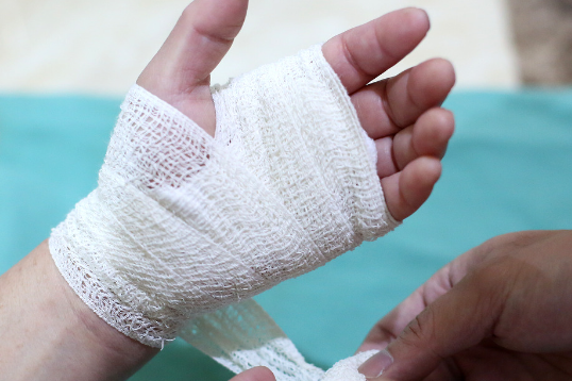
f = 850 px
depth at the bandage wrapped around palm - 28.4cm
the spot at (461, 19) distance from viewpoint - 47.6cm
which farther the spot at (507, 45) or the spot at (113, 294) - the spot at (507, 45)
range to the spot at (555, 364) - 30.9cm
